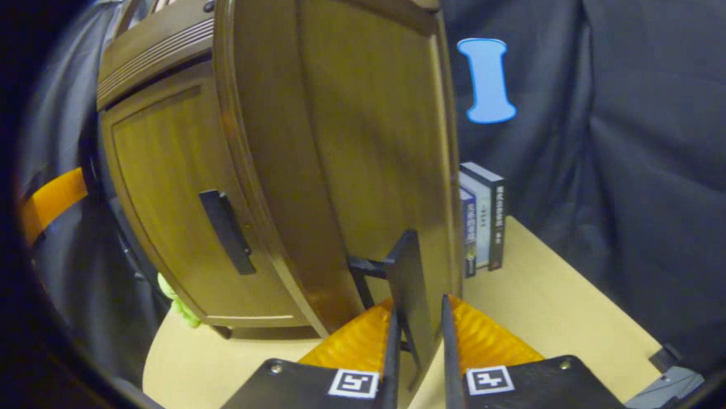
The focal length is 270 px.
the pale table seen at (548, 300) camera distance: 0.463 m
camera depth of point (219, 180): 0.311 m
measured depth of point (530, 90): 0.669 m
